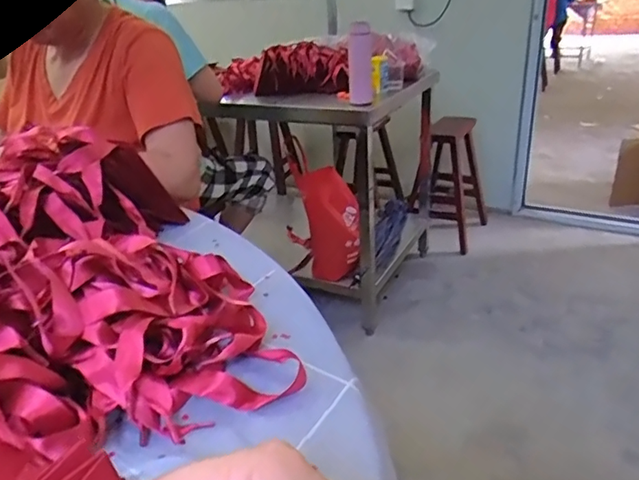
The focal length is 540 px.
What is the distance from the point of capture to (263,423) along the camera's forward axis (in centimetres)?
38.5

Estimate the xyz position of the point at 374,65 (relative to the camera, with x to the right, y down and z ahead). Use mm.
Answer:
(154, -486, 1515)

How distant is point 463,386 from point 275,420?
4.810ft

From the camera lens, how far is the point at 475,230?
260.8 centimetres

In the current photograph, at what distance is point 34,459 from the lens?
31.6 cm

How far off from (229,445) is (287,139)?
2.30m

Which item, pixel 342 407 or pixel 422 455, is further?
pixel 422 455

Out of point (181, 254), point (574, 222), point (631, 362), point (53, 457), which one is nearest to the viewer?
point (53, 457)

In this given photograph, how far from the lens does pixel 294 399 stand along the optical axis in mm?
406

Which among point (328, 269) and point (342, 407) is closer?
point (342, 407)

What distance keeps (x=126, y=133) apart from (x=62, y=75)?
17.2 centimetres

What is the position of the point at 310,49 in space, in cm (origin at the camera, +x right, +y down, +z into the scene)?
(-2.7, -60.0, 170.8)

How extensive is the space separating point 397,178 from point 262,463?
7.947 ft

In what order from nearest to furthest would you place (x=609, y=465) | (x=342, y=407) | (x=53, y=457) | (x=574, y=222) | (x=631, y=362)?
(x=53, y=457), (x=342, y=407), (x=609, y=465), (x=631, y=362), (x=574, y=222)

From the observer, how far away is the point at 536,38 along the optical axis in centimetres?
205.0

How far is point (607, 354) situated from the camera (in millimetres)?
1702

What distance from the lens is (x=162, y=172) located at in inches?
32.45

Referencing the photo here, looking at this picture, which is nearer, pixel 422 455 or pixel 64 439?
pixel 64 439

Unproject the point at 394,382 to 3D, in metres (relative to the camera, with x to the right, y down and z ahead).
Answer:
(0.250, 0.471, 1.802)

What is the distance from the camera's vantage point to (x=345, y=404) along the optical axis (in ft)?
1.32

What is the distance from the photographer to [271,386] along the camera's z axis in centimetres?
41.6

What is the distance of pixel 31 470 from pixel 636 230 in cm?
250.6

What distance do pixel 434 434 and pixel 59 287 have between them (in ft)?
3.67
